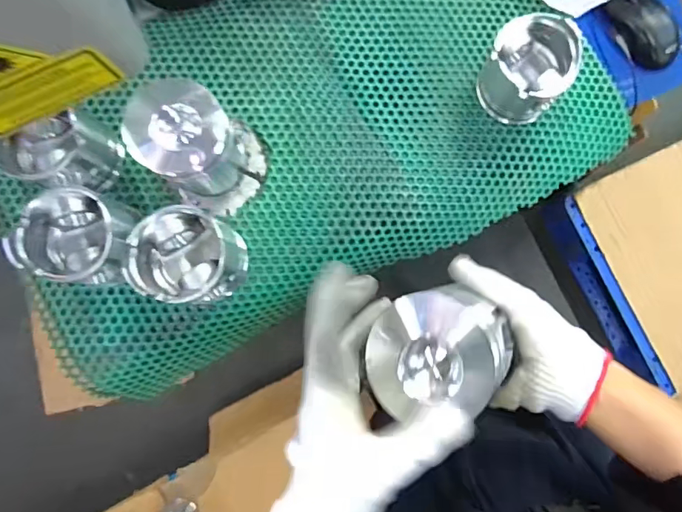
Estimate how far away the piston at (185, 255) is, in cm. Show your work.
Edge pixels: (123, 258), (248, 258)
Physical size: about 12.7 cm
Size in the image = 248 - 123 = 125 px
Focal length: about 480 px
Depth = focal length * physical size / size in the image = 480 * 12.7 / 125 = 48.8 cm
